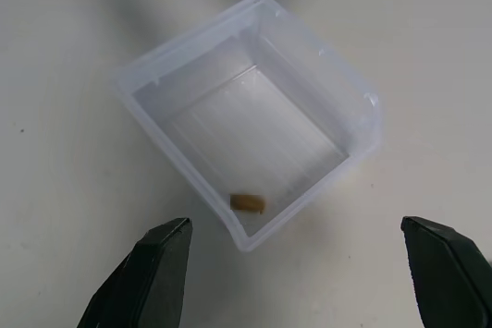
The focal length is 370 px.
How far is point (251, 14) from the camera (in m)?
0.220
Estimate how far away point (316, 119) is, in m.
0.244
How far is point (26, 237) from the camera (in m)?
0.201
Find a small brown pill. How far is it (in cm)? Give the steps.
Pixel: (242, 202)
Opposite edges: (230, 200), (264, 205)
Span in pixels = √((264 − 230)² + (205 − 200)²) = 34 px
Real span ≈ 2.0 cm
Distance = focal length × real span ÷ span in pixels = 370 × 2.0 ÷ 34 = 21.8 cm
